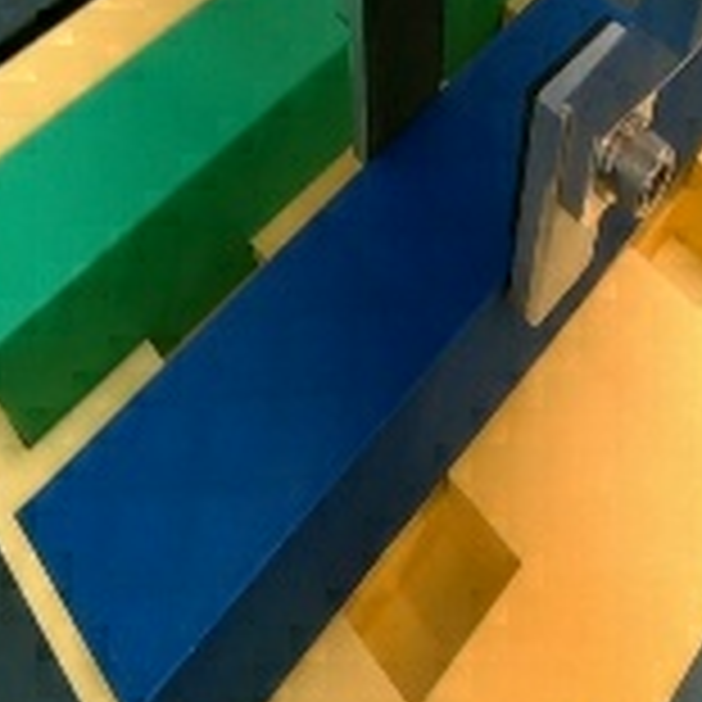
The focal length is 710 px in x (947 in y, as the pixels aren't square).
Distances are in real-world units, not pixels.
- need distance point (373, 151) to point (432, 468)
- 5 centimeters.
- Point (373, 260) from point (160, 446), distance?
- 5 centimeters.
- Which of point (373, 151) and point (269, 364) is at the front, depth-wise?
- Point (269, 364).
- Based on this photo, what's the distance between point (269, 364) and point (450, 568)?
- 8 centimeters.
